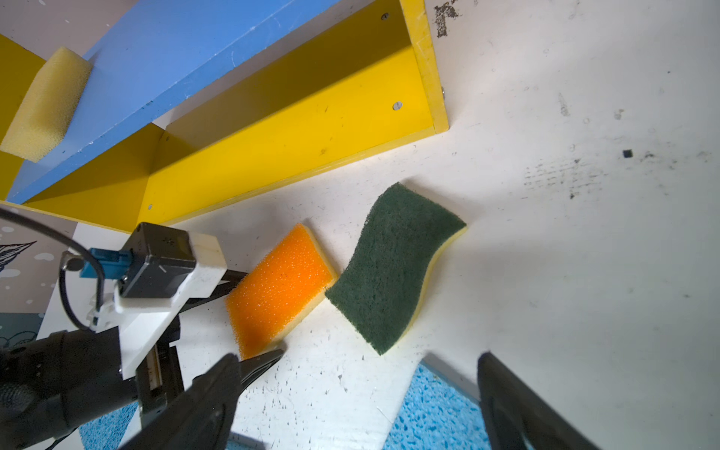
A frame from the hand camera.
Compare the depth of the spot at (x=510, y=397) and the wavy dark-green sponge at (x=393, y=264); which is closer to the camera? The spot at (x=510, y=397)
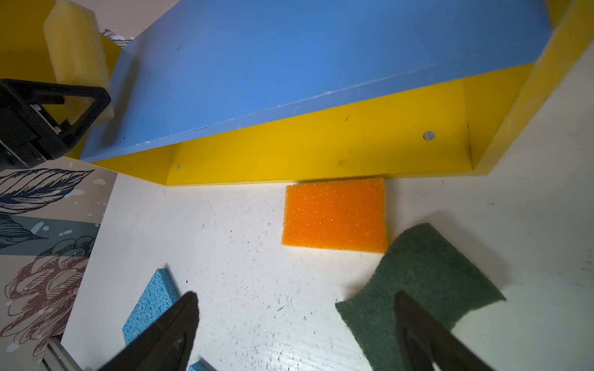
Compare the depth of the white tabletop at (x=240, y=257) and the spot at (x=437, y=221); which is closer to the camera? The spot at (x=437, y=221)
